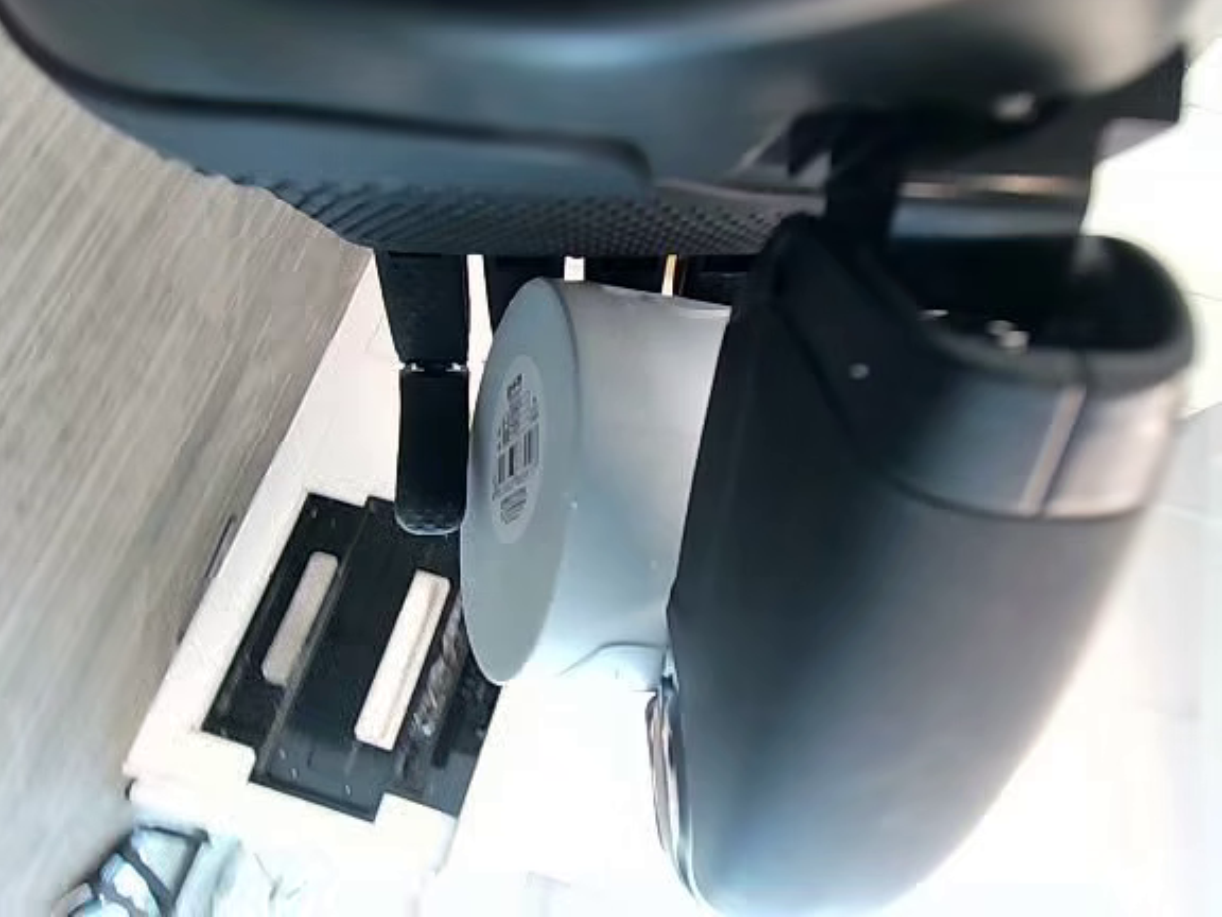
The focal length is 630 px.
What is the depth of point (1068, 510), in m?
0.043
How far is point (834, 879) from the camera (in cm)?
6.4
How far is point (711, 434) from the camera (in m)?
0.062
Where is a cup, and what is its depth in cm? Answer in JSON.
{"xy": [586, 472], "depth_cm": 8.2}
